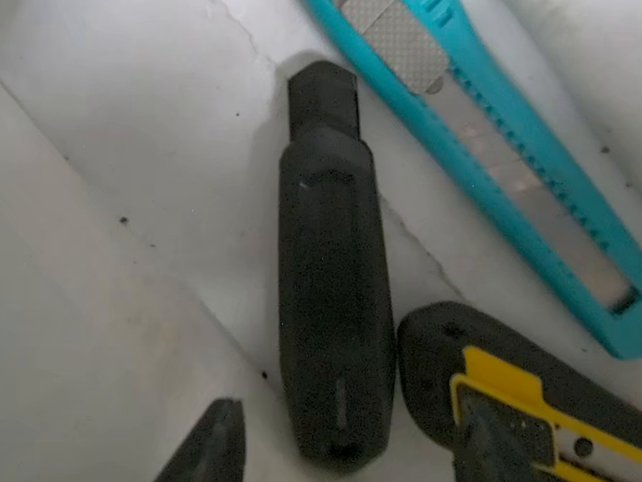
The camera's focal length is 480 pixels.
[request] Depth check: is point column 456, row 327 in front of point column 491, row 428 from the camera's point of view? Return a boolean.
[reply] False
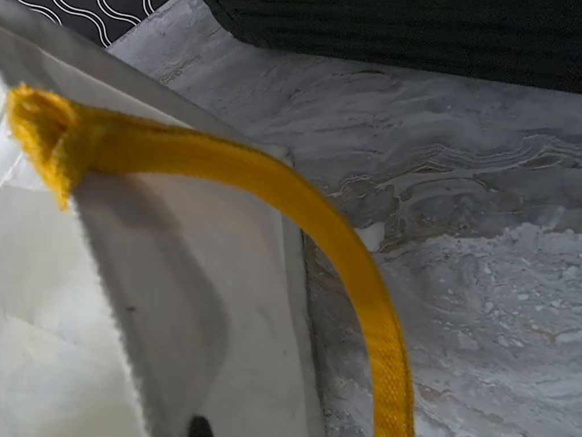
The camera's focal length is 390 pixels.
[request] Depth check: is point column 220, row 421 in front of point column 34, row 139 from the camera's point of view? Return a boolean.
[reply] False
